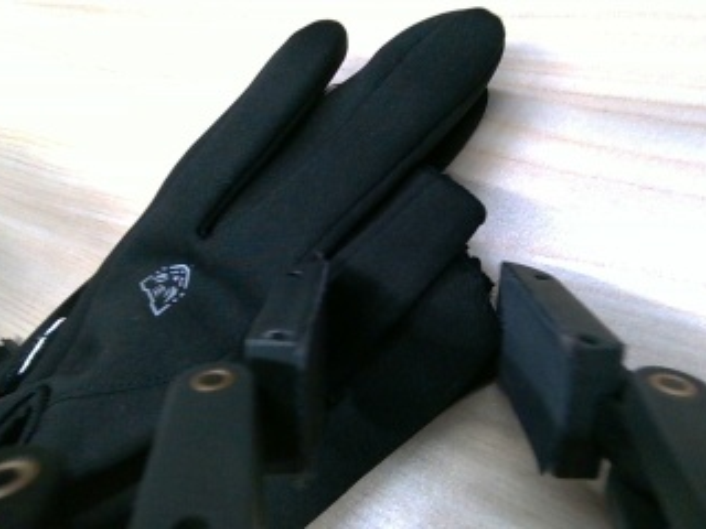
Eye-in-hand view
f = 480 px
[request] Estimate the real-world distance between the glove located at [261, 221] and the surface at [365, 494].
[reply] 6.5 cm
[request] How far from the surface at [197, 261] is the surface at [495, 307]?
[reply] 7.0 cm
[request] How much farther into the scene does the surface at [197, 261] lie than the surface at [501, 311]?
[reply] 2.6 cm
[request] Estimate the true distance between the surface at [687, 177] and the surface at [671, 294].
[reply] 2.8 cm
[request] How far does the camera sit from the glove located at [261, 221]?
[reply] 10.9 cm
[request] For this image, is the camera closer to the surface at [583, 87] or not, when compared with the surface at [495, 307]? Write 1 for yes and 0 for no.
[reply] 0
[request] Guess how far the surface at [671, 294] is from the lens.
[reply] 10.0 cm
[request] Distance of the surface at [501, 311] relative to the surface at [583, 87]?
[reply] 7.1 cm
